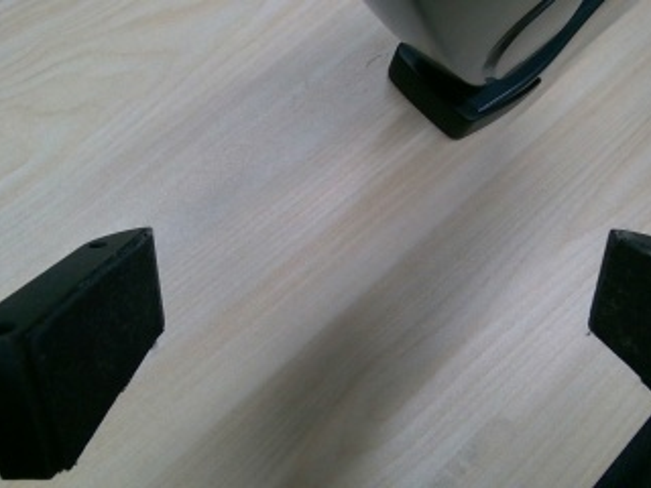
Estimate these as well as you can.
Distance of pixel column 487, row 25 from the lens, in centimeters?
10.1 centimeters
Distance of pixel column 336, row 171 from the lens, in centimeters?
17.9 centimeters
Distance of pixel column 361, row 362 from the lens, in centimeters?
16.1 centimeters
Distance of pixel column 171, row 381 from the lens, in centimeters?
15.7 centimeters
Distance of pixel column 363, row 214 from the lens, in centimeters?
17.5 centimeters
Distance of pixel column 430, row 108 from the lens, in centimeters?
18.3 centimeters
